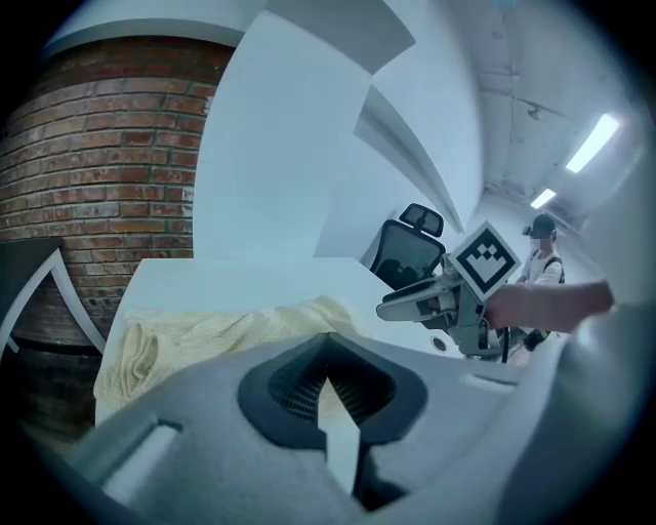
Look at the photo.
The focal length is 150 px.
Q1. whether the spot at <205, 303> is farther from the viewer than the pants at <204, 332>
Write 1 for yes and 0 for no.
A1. 1

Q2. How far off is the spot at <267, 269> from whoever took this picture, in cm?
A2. 45.6 centimeters

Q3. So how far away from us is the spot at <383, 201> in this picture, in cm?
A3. 100.2 centimeters

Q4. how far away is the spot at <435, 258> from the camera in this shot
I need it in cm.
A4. 105.3 centimeters

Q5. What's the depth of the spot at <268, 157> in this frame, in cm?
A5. 34.8 centimeters

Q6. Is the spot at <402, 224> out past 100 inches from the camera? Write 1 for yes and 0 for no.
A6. 0

